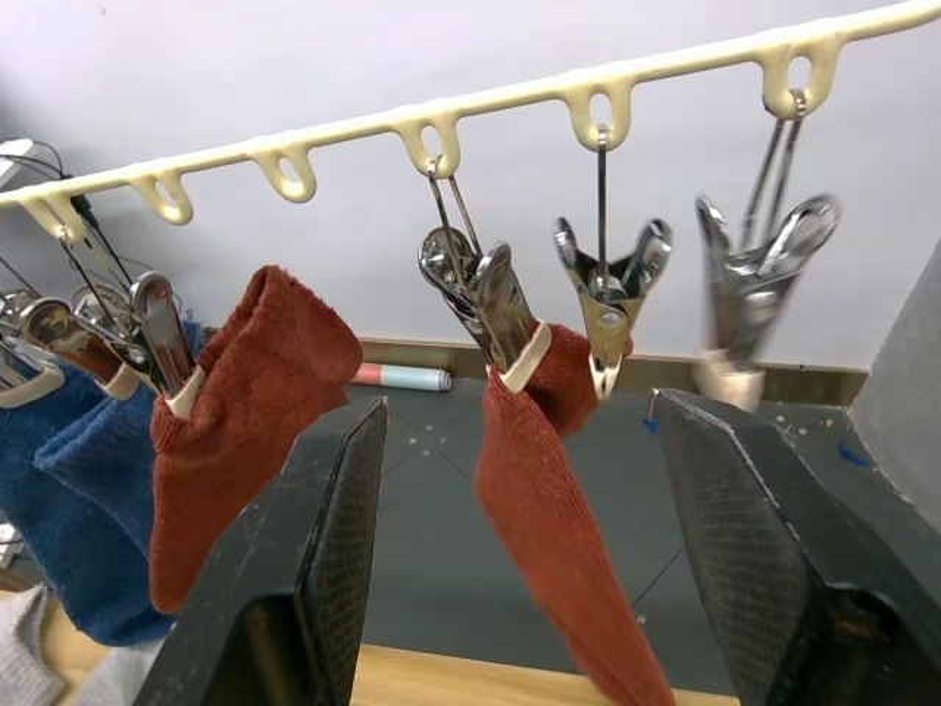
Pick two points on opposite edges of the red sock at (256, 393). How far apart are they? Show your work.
True span ≈ 9.5 cm
Edge pixels: (155, 524), (325, 306)
Span in pixels = √((325 − 155)² + (524 − 306)²) = 276 px
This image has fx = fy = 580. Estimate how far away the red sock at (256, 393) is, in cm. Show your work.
Distance from the camera = focal length × true span ÷ span in pixels = 580 × 9.5 ÷ 276 = 20.0 cm
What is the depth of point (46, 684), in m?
0.28
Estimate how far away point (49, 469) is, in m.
0.21
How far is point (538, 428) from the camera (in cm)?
18.2
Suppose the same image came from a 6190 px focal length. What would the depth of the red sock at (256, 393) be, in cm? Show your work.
Distance from the camera = focal length × true span ÷ span in pixels = 6190 × 9.5 ÷ 276 = 213.1 cm
